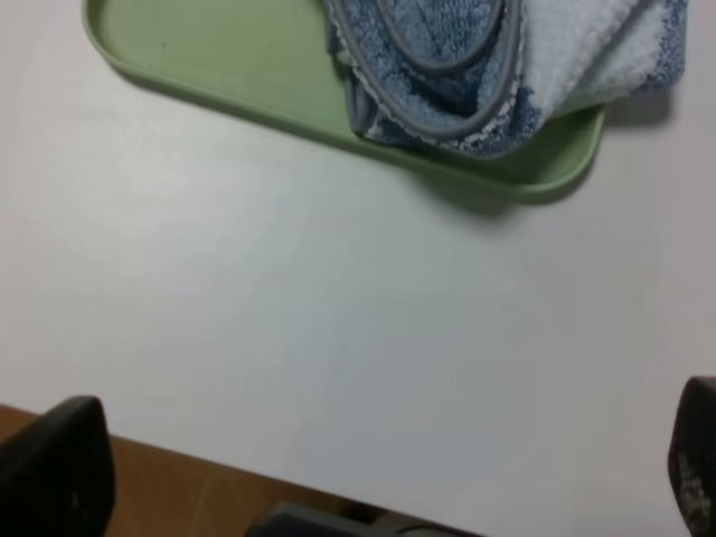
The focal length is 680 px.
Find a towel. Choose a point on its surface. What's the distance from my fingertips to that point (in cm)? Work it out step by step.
Where the fingertips would meet: at (382, 437), depth ≈ 12.4 cm
Towel: at (463, 77), depth ≈ 28.4 cm
Ahead = object depth − fingertip depth = 28.4 − 12.4 = 16.0 cm
Right of the fingertips ≈ 3.8 cm
Down from the fingertips ≈ -11.2 cm
Distance = √(ahead² + right² + down²) = √(16.0² + 3.8² + (-11.2)²) = 19.9 cm
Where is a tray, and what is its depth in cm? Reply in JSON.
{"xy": [250, 58], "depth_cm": 35.0}
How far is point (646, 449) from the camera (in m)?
0.10
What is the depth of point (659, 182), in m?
0.36
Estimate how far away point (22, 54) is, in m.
0.34
